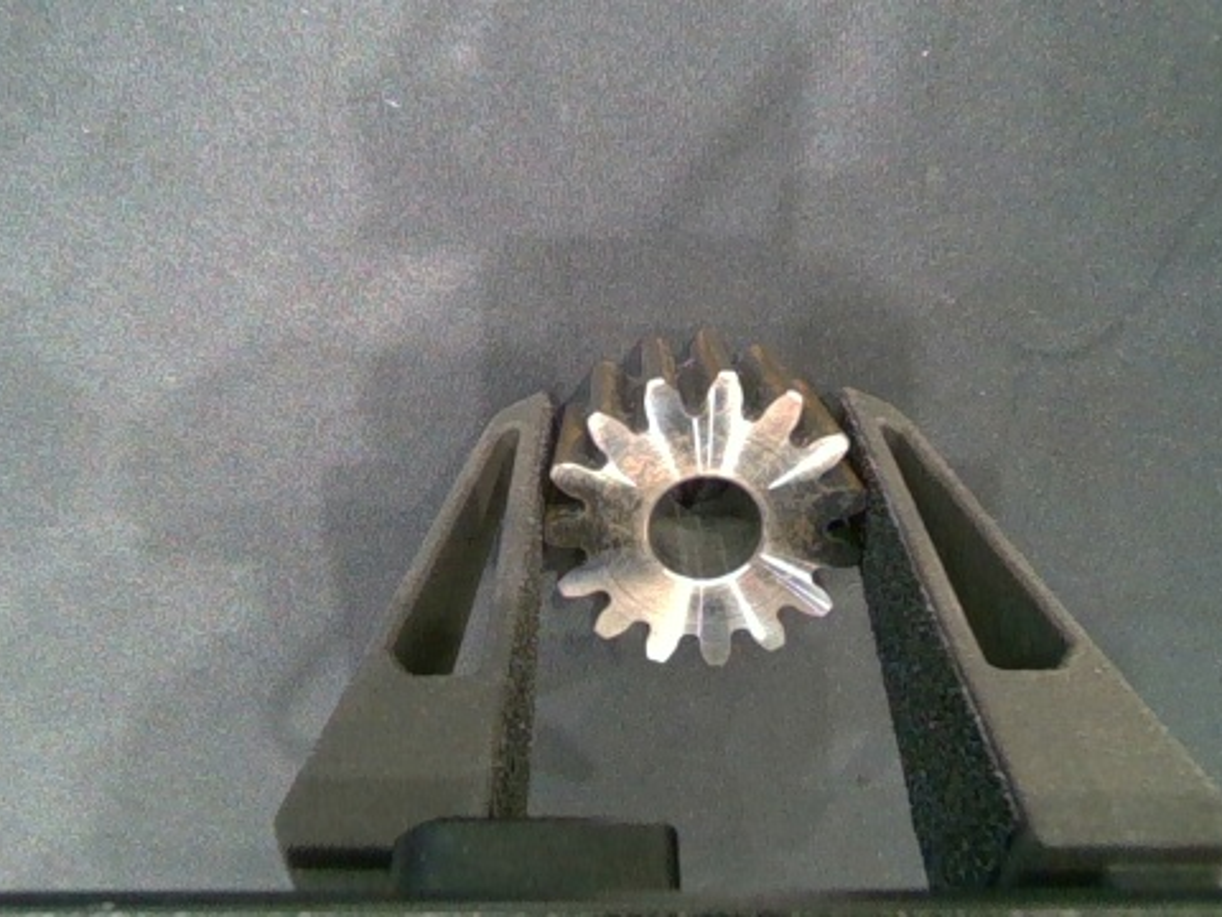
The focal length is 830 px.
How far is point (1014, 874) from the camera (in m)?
0.065
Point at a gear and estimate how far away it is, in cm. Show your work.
Position in the image: (701, 576)
Opposite edges: (581, 517), (841, 517)
Apparent size = 841 - 581 = 260 px
True size ~ 3.3 cm
Depth = focal length * true size / apparent size = 830 * 3.3 / 260 = 10.5 cm
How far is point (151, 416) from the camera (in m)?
0.129
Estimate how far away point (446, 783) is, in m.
0.066
